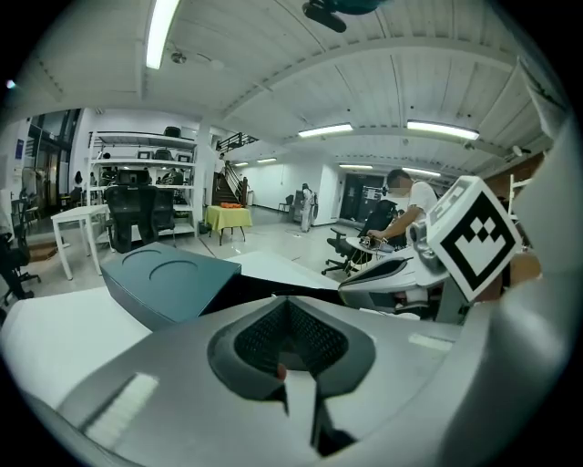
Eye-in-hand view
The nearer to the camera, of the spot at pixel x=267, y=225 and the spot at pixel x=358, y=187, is the spot at pixel x=267, y=225.
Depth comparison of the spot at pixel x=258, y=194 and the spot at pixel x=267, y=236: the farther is the spot at pixel x=258, y=194.
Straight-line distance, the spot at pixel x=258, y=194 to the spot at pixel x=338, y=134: 4.19m.
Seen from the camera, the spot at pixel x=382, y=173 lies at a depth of 4.60m.
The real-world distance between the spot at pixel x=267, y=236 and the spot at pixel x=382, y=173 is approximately 5.08m.
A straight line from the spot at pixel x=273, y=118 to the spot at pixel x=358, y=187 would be 4.14m long.
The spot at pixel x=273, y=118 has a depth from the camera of 2.78m.
